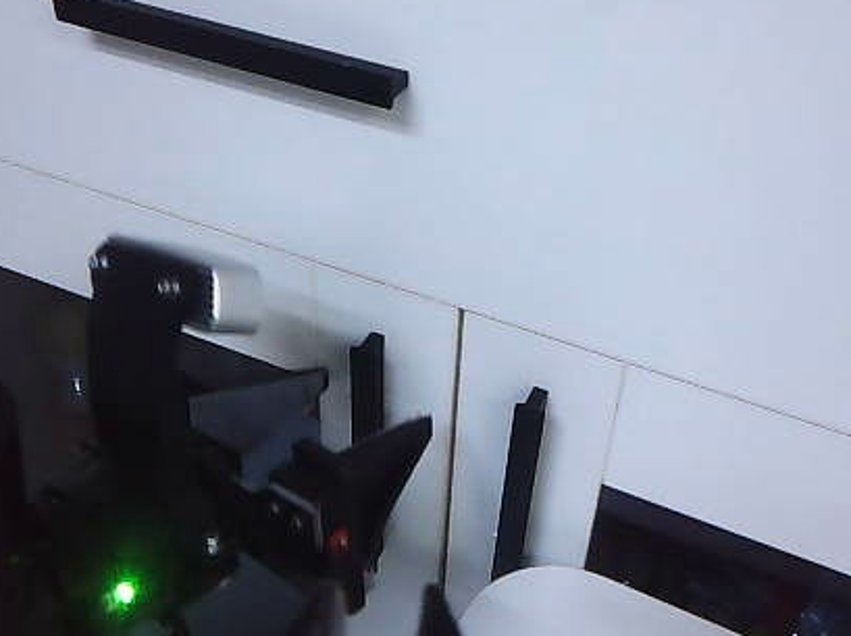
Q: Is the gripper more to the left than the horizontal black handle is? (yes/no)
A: No.
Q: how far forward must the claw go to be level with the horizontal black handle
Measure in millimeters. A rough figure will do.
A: 272
